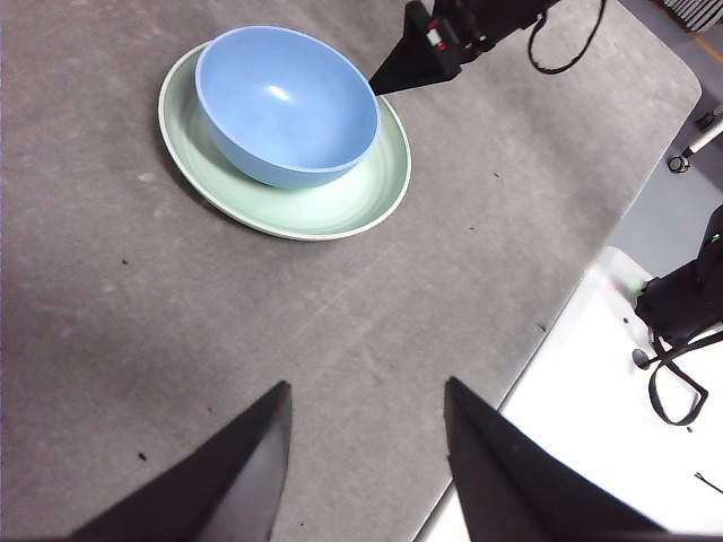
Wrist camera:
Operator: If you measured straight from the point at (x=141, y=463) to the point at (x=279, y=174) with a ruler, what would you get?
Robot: ~19.9 cm.
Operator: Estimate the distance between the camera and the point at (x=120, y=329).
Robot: ~31.3 cm.
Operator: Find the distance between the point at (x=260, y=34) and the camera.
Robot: ~39.8 cm.
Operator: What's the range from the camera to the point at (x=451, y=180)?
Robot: ~48.7 cm.
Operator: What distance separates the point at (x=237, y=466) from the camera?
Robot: ~8.4 cm.
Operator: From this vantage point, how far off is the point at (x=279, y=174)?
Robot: ~35.8 cm.
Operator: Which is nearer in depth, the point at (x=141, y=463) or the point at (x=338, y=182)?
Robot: The point at (x=141, y=463).
